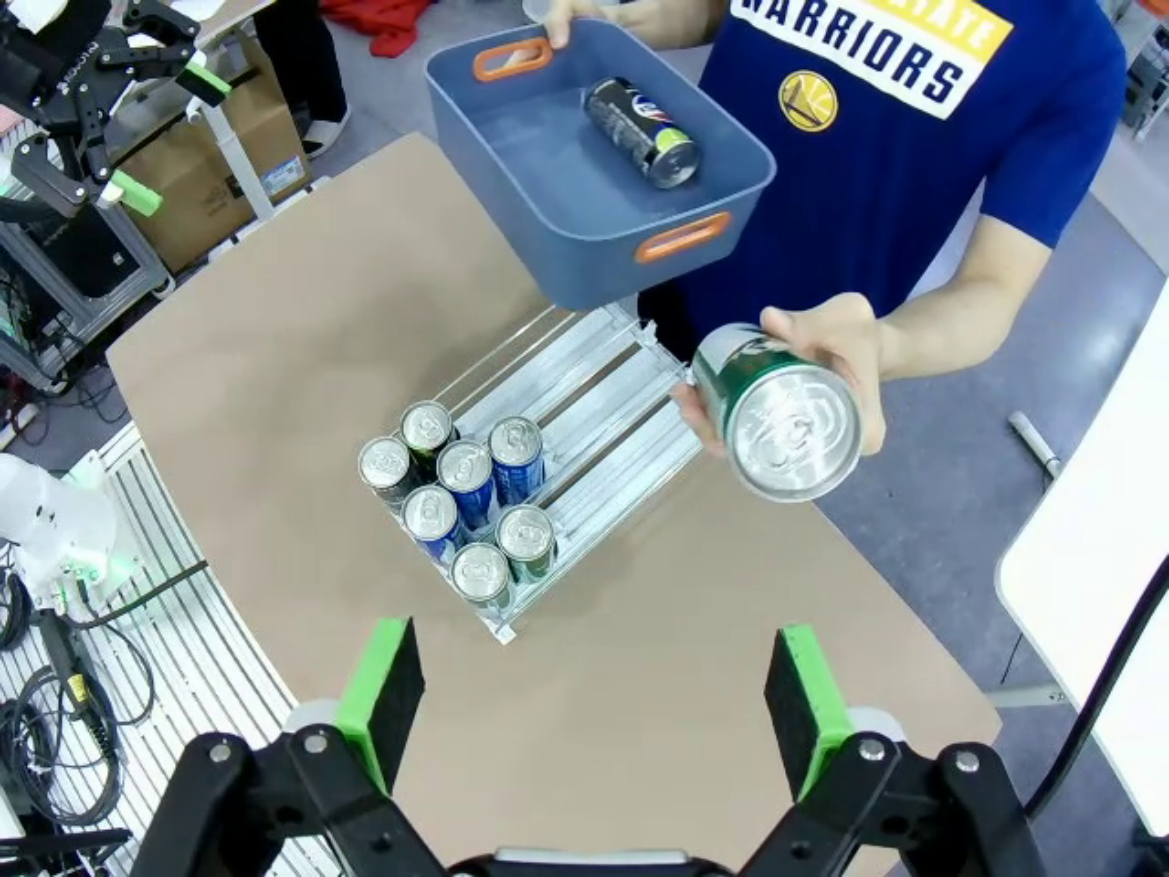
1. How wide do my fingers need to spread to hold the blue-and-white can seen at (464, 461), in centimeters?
That'd be about 4.3 cm.
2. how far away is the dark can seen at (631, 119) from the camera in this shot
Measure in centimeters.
I'd say 45.6 cm.
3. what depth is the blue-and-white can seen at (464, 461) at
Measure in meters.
Looks like 0.600 m.
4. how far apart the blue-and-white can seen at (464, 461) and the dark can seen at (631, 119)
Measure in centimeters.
Just about 33.1 cm.
